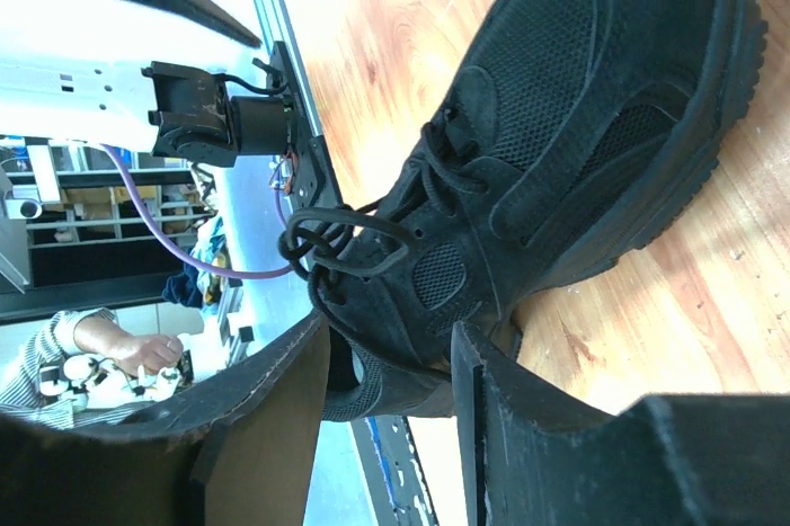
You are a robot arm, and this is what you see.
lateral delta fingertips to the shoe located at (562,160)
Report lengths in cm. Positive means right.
5.4

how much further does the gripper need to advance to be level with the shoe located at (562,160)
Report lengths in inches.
1.5

